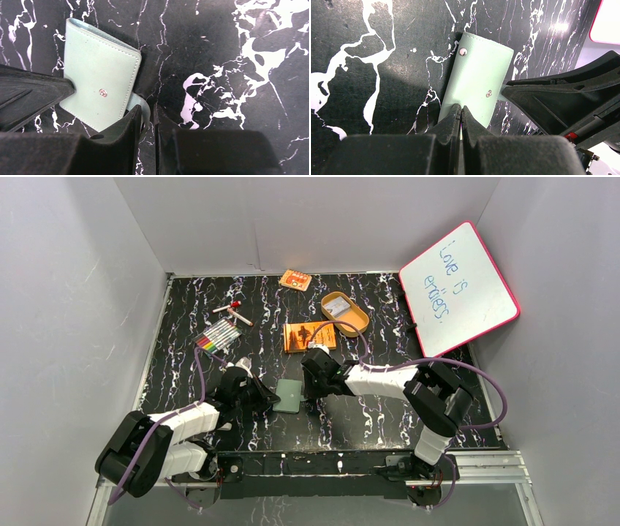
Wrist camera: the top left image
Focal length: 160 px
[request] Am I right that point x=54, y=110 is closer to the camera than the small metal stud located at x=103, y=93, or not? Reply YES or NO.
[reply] NO
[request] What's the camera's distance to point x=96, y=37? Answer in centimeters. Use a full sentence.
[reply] Seen from the camera, point x=96, y=37 lies at a depth of 13.4 cm.
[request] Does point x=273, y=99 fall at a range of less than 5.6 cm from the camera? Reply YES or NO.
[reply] NO
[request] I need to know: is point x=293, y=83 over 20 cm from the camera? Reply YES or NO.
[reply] NO
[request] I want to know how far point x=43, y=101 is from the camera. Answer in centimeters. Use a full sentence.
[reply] From where the picture was taken, point x=43, y=101 is about 15.4 cm away.
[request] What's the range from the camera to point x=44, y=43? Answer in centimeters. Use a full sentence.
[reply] Along the camera's viewing axis, point x=44, y=43 is 17.4 cm out.
